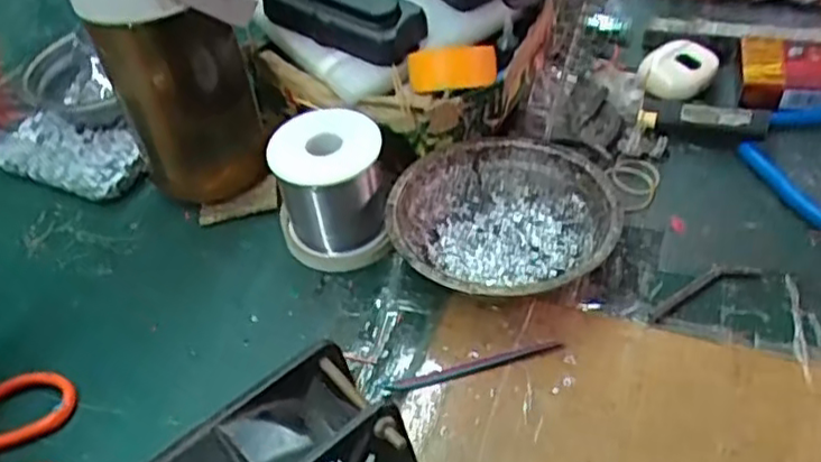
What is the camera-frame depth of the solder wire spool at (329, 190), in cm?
44.5
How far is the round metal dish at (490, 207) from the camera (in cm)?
42.4
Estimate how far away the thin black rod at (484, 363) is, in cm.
38.1
